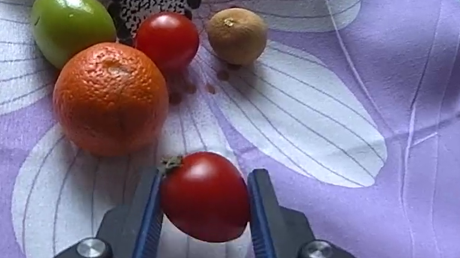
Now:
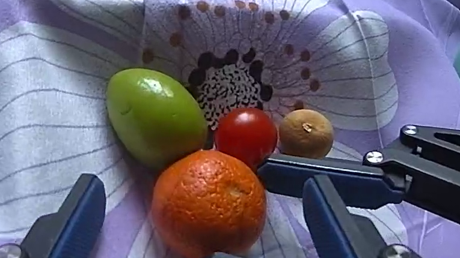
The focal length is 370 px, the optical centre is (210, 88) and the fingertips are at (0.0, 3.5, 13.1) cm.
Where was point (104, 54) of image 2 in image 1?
out of view
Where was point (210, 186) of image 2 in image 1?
[90, 66]
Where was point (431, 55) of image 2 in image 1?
out of view
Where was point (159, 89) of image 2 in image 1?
out of view
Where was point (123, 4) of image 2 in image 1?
out of view
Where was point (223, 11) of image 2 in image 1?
out of view
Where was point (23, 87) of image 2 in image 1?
out of view
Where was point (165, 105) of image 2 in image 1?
[65, 8]
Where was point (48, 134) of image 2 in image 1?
out of view
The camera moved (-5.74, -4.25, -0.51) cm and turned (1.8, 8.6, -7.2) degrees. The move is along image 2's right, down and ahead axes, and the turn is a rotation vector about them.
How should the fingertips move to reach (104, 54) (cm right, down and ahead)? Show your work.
Same point in image 1: out of view, so can't triangulate
Depth ≈ 15.0 cm
Right of the camera = (x - centre x) * depth / focal length = (104 - 210) * 15.0 / 370 = -4.3 cm
Down from the camera = (y - centre y) * depth / focal length = (54 - 88) * 15.0 / 370 = -1.4 cm
Offset = (right, down, depth) - fingertips = (-4.3, -1.4, 15.0) - (0.0, 3.5, 13.1) = (-4.3, -4.9, 1.9) cm
Would closing now pinch that exact spot? no
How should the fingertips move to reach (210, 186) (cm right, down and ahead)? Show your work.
Same point in image 1: (90, 66)
Lens distortion: small
With the camera's turn undone = (90, 66) rotated by (-1.8, -8.6, 7.2) degrees = (29, 57)
Disparity in x = 29 - 210 = -181 px
Pixels from centre = 29 - 210 = -181 px
Depth = (focal length * move right - pixels from centre * move ahead) / disparity = (370 * (-5.74) - (-181) * (-0.51)) / (-181) = (-2123.8 - 92.31) / (-181) = -2216.11 / (-181) = 12.2 cm
Right of the camera = (x - centre x) * depth / focal length = (210 - 210) * 12.2 / 370 = 0.0 cm
Down from the camera = (y - centre y) * depth / focal length = (186 - 88) * 12.2 / 370 = 3.2 cm
Offset = (right, down, depth) - fingertips = (0.0, 3.2, 12.2) - (0.0, 3.5, 13.1) = (0.0, -0.3, -0.9) cm
Would closing now pinch that exact spot? yes
